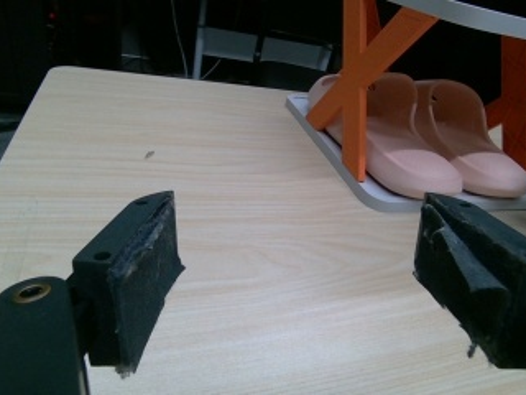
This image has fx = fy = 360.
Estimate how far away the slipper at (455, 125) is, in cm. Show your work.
Actual size ≈ 15.3 cm
Edge pixels: (427, 81), (500, 196)
Apparent size = √((500 − 427)² + (196 − 81)²) = 136 px
Depth = focal length × actual size / apparent size = 360 × 15.3 / 136 = 40.5 cm
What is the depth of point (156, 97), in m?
0.434
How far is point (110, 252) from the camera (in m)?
0.068
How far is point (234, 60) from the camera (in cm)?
193.8
